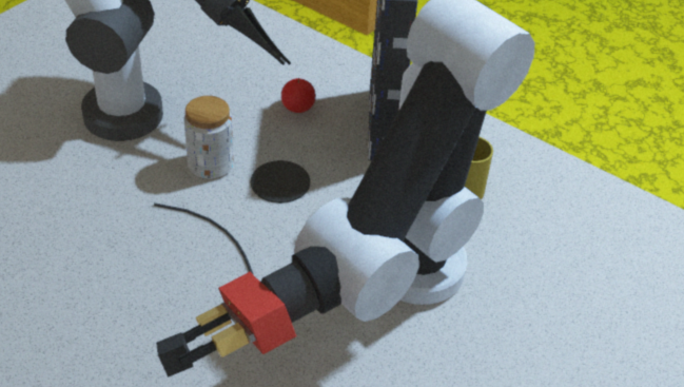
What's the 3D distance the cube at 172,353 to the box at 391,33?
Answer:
About 0.59 m.
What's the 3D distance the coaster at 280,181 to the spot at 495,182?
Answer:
About 0.35 m.
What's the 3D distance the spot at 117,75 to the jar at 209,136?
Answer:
About 0.20 m.
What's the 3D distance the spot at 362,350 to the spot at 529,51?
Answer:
About 0.47 m.
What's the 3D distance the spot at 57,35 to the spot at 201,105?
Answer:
About 0.48 m.
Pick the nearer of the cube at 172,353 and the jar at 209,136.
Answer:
The cube is closest.
